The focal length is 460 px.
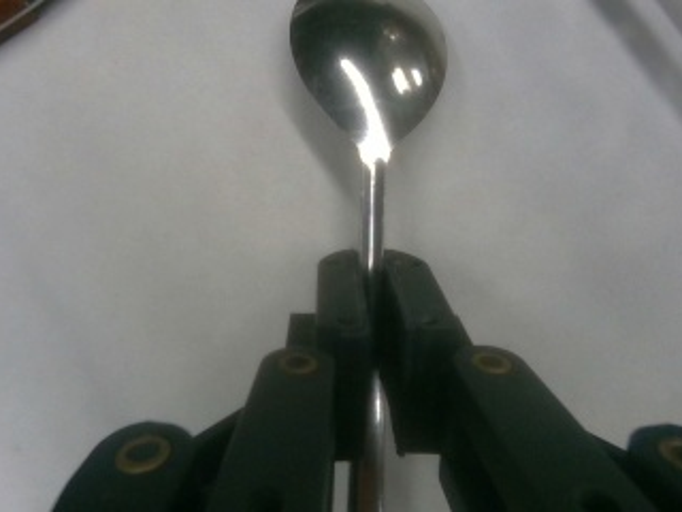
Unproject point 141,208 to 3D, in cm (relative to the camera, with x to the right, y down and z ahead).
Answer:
(-5.1, -1.2, 11.6)

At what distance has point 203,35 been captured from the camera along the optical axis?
0.12 meters

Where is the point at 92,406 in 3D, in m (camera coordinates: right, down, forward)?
(-0.062, 0.037, 0.113)

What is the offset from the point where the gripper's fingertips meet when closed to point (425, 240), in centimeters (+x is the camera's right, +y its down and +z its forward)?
(1.5, -1.1, 0.1)

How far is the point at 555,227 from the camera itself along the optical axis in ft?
0.37

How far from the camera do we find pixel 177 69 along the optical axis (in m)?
0.12

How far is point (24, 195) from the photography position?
0.384 ft

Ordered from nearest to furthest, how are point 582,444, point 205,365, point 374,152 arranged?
point 582,444
point 374,152
point 205,365

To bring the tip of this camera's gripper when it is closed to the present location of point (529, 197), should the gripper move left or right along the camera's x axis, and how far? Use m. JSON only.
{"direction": "right", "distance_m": 0.040}

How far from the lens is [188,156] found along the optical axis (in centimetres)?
11.7

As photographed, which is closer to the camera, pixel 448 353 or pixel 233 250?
pixel 448 353

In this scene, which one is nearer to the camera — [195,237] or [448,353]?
[448,353]

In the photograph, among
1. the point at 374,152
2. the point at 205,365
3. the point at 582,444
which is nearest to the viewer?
the point at 582,444

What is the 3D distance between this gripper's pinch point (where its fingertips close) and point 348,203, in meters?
0.02

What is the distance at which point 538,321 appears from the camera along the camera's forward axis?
0.11m

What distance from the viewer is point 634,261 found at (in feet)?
0.37

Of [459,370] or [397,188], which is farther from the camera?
[397,188]

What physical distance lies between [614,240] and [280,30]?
0.322ft

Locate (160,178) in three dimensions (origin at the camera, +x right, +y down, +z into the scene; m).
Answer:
(-0.046, -0.020, 0.117)

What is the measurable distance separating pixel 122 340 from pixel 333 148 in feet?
0.23

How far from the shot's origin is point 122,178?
4.60 inches

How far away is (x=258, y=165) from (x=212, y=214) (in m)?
0.02

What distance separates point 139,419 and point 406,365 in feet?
0.25

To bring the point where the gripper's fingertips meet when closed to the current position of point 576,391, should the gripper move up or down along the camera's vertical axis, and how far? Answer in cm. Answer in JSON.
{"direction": "down", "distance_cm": 2.5}

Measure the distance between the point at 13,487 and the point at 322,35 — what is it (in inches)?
5.07

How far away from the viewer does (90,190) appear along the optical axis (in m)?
0.12

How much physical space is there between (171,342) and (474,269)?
76 mm
